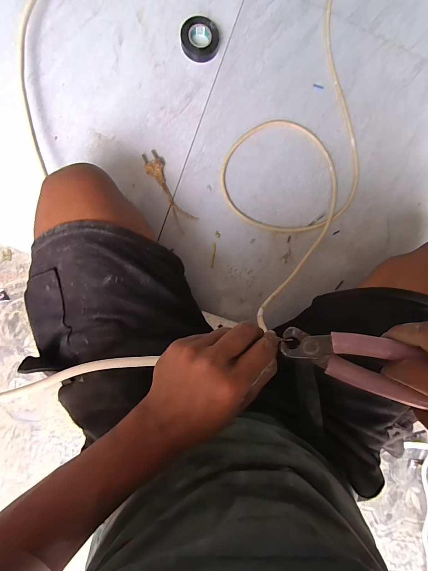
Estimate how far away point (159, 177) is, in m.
0.49
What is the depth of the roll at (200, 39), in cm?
48.9
